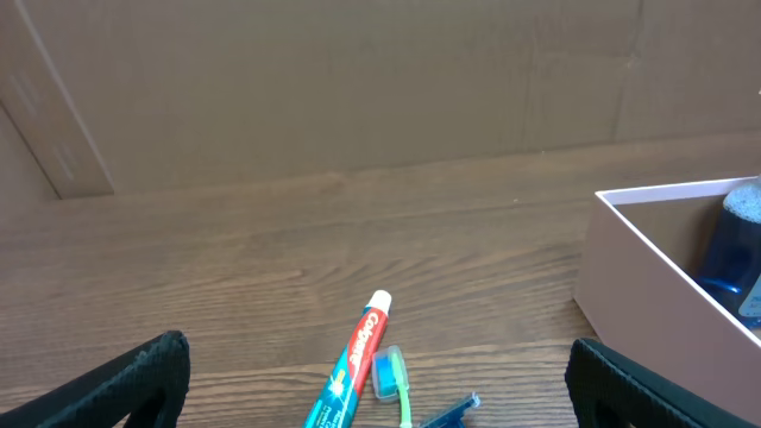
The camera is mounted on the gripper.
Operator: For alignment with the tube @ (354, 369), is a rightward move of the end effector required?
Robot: Nope
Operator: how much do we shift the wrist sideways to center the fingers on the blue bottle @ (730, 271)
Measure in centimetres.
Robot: 25 to the right
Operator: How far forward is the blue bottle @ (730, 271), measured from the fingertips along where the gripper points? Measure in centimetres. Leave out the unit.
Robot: 16
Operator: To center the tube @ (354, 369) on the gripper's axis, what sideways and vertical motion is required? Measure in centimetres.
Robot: 2 to the left, 14 down
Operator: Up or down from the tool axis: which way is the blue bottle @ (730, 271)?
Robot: down
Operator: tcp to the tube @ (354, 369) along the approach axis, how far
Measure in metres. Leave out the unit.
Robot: 0.13
